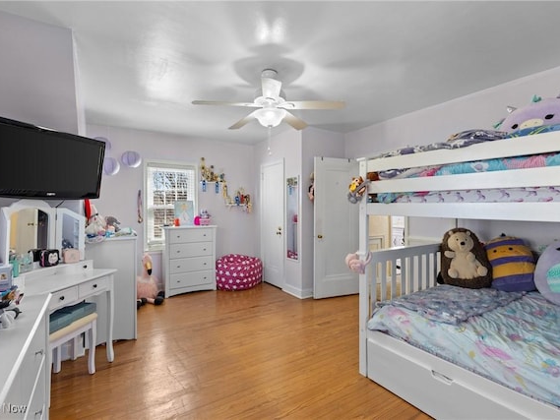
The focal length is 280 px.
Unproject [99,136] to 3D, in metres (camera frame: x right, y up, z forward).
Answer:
(-2.64, 1.09, 4.24)

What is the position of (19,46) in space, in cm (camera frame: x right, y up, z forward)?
(-174, 109, 194)

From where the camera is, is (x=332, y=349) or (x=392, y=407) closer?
(x=392, y=407)

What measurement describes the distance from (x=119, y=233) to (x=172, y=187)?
193 cm

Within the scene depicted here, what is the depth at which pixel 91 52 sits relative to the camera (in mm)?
2283

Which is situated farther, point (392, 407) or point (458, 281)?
point (458, 281)

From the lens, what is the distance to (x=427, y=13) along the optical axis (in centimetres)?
179

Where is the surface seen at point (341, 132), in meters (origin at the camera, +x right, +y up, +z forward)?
(0.98, 1.24, 4.50)

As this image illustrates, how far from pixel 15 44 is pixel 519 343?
11.6 feet

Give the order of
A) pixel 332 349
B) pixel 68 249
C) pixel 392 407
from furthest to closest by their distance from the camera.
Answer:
pixel 332 349, pixel 68 249, pixel 392 407

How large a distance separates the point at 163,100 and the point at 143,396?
2.86 meters

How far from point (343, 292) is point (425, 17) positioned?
345cm

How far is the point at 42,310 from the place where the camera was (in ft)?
4.47

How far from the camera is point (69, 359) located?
2.50m

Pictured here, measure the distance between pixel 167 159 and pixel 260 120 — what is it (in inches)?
105

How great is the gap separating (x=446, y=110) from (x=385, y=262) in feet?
6.80

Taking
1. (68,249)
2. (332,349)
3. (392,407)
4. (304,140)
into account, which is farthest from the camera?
(304,140)

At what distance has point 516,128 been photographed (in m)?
2.10

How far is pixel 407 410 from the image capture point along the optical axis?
5.91 ft

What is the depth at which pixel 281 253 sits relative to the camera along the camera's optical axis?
15.3 feet

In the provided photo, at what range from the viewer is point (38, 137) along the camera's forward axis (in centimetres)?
187

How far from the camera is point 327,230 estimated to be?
4.14 m

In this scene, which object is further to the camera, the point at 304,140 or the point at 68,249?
the point at 304,140
